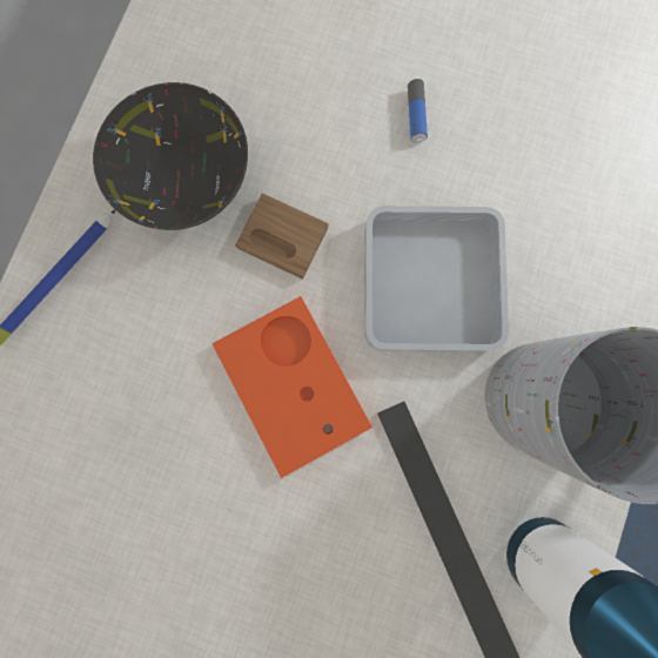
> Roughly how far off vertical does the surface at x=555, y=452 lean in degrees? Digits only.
1
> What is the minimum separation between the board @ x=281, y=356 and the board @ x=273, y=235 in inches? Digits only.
0.6
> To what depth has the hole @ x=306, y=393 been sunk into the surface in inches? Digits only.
0.2
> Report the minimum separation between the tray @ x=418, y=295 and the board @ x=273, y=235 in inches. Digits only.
1.2
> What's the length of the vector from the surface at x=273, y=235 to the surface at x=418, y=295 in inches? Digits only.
5.2
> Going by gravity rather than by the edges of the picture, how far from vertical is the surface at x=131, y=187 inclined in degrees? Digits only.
46
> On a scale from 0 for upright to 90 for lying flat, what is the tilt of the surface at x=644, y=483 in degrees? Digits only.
1
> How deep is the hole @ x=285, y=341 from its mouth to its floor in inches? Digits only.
0.3
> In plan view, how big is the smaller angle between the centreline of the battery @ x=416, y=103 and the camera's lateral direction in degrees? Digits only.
88
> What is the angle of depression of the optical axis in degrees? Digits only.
84
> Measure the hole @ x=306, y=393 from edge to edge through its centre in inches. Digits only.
0.5
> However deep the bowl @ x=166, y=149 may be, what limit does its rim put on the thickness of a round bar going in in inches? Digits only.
4.6
